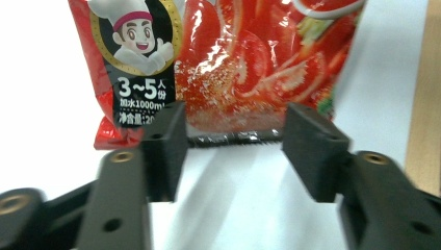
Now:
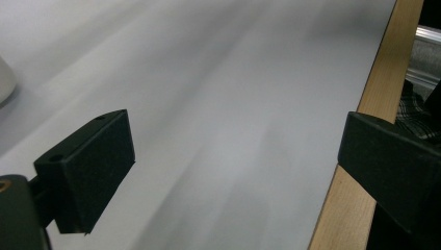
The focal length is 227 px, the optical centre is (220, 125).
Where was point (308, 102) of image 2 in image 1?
hidden
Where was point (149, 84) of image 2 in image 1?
hidden
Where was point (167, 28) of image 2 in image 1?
hidden
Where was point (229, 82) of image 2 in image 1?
[240, 157]
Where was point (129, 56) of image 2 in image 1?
hidden
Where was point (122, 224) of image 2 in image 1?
out of view
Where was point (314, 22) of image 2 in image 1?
hidden
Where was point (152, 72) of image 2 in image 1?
hidden
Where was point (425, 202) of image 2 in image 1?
on the gripper
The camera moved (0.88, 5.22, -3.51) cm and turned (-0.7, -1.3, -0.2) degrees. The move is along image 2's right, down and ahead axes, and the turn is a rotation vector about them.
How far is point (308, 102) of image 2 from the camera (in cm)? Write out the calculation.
In image 1: hidden, so can't triangulate
Depth by eye ≈ 17.0 cm
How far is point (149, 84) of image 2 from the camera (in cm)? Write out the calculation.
In image 1: hidden, so can't triangulate
Depth by eye ≈ 17.7 cm
